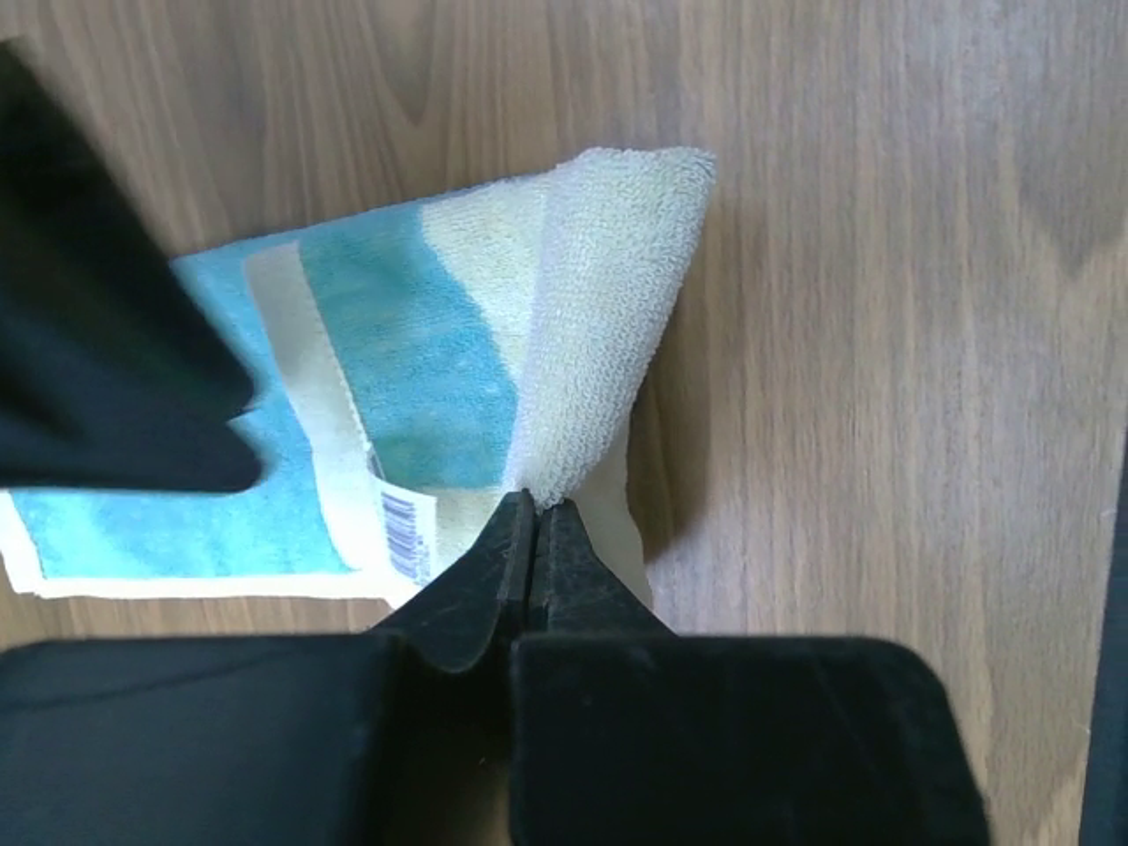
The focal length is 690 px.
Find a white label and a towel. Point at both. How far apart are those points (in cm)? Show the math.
White label: pixel (406, 510), depth ~ 22.4 cm
Towel: pixel (448, 351), depth ~ 20.8 cm
Offset in the image plane ~ 5.2 cm
Depth offset = 22.4 - 20.8 = 1.6 cm
Straight-line distance = sqrt(offset in the image plane**2 + depth offset**2) = sqrt(5.2**2 + 1.6**2) = 5.4 cm
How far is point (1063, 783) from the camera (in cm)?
19.1
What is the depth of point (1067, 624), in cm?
18.2
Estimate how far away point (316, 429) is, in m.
0.235
